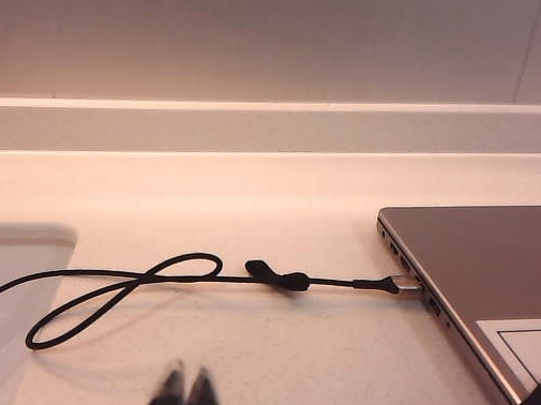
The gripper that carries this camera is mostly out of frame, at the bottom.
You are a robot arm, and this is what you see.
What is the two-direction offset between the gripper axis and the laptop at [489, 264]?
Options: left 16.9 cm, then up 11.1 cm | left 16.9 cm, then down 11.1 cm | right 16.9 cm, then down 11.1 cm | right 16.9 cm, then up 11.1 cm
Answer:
right 16.9 cm, then down 11.1 cm
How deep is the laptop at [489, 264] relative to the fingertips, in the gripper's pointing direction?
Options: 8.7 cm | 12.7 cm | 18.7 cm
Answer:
18.7 cm
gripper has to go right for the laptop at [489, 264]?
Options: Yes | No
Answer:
Yes
